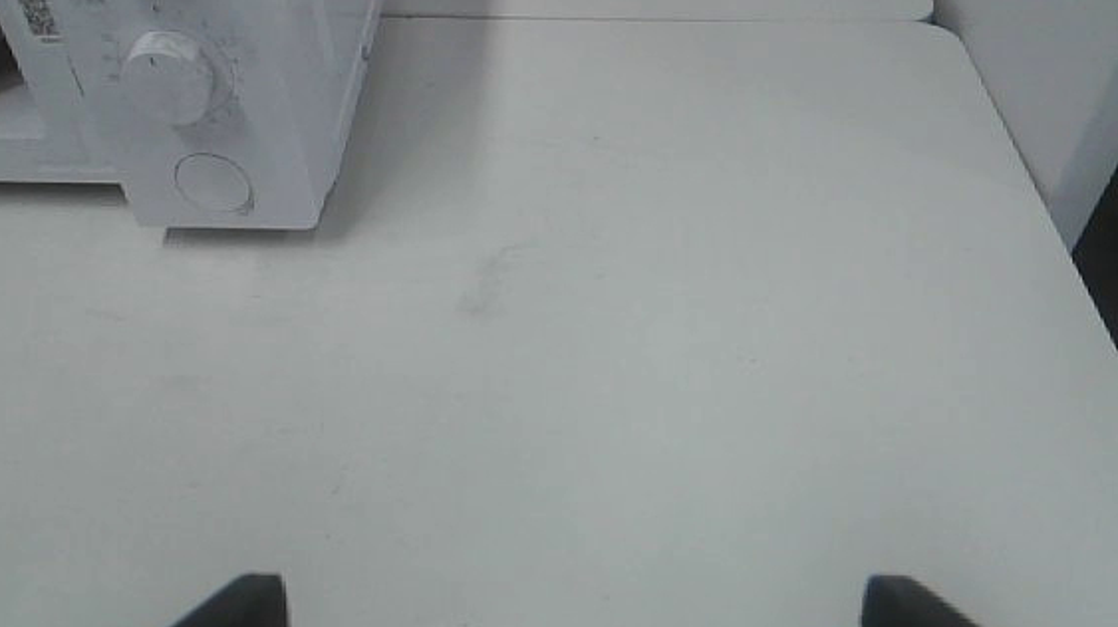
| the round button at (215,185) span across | 3.6 cm. |
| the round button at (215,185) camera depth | 49.4 cm. |
